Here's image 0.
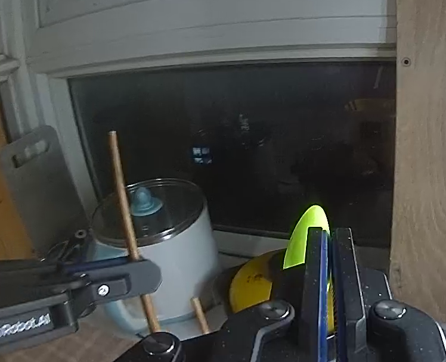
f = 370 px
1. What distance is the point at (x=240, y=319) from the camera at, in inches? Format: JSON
{"result_in": 3}
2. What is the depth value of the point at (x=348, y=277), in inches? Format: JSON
{"result_in": 4}
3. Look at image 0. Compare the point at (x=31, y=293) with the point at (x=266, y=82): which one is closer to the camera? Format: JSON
{"result": "point at (x=31, y=293)"}
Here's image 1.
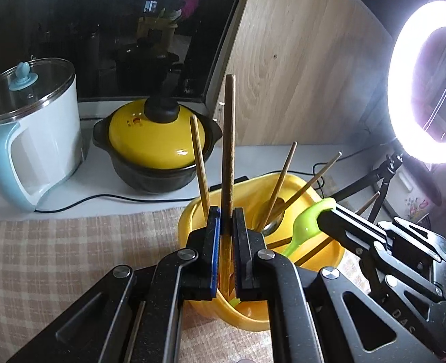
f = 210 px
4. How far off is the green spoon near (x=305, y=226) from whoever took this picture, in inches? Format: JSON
{"result_in": 5}
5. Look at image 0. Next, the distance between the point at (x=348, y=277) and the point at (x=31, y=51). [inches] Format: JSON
{"result_in": 28}
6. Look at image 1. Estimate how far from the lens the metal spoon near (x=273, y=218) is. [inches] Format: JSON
{"result_in": 9}
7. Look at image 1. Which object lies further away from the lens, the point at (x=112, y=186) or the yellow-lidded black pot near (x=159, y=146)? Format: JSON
{"result": "point at (x=112, y=186)"}
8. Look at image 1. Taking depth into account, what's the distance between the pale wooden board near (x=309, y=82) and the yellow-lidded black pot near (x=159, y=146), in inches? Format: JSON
{"result_in": 14}
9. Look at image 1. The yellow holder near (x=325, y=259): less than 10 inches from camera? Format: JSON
{"result": true}
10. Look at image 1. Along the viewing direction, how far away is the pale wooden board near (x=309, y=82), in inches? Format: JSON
{"result_in": 16}
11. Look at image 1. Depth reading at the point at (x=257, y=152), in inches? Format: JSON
{"result_in": 18}
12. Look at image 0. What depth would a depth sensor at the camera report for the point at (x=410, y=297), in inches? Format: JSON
{"result_in": 16}
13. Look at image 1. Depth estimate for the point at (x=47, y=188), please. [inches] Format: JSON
{"result_in": 9}
